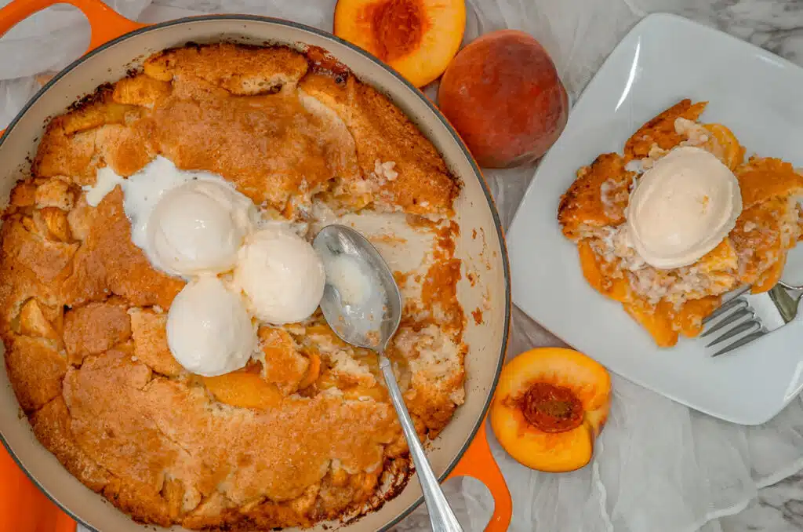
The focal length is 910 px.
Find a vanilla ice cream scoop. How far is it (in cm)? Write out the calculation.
Position in the image: (682, 207)
Edges: (644, 260), (717, 159)
Apparent span = sqrt((717 - 644)^2 + (260 - 159)^2) = 125 px
True span ≈ 6.9 cm
Depth = focal length * true span / apparent span = 910 * 6.9 / 125 = 50.2 cm
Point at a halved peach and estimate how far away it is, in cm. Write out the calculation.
Position in the image: (550, 408)
Edges: (529, 466), (571, 351)
Apparent span = sqrt((571 - 529)^2 + (466 - 351)^2) = 122 px
True span ≈ 7.2 cm
Depth = focal length * true span / apparent span = 910 * 7.2 / 122 = 53.7 cm
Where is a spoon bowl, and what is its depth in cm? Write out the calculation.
Position in the image: (357, 289)
Edges: (333, 225), (379, 351)
Apparent span = sqrt((379 - 333)^2 + (351 - 225)^2) = 134 px
True span ≈ 7.1 cm
Depth = focal length * true span / apparent span = 910 * 7.1 / 134 = 48.2 cm
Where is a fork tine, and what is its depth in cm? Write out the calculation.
Position in the image: (735, 331)
Edges: (706, 345), (757, 322)
Apparent span = sqrt((757 - 706)^2 + (345 - 322)^2) = 56 px
True span ≈ 3.3 cm
Depth = focal length * true span / apparent span = 910 * 3.3 / 56 = 53.6 cm
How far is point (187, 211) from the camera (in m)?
0.435
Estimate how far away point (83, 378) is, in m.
0.451
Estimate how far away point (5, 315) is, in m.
0.456
